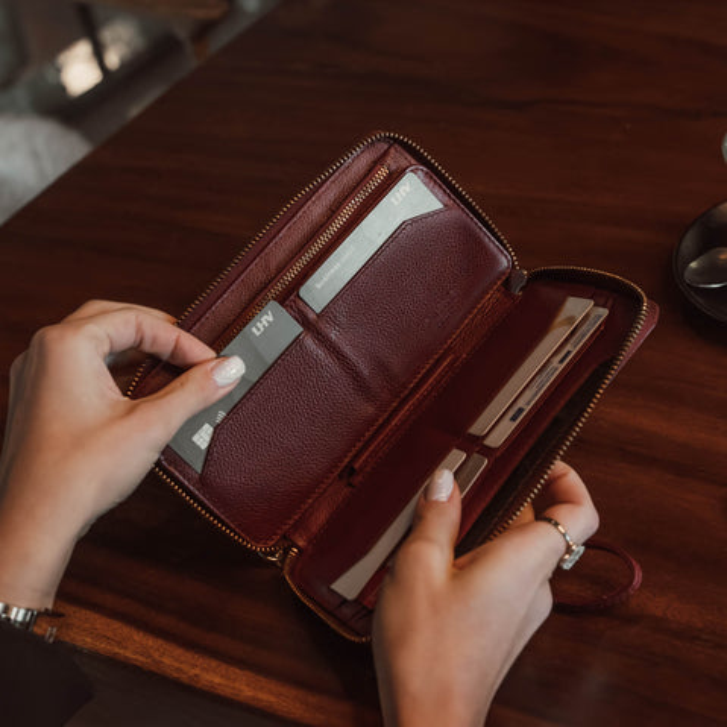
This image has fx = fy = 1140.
> how far apart pixel <644, 138> and the red leather wallet seen at <389, 371>
In m, please.
0.235
> I'd like the distance from the camera to the grey card in slot seen at <255, 366>. In m, please.
0.508
> depth of the gold ring seen at <569, 544>
In m, please.
0.464
> what is distance between the gold ring seen at <569, 544> and the grey card in slot seen at <255, 366>
In m, please.
0.157
> Let me know the depth of the red leather wallet seen at <389, 371>. In m, please.
0.540
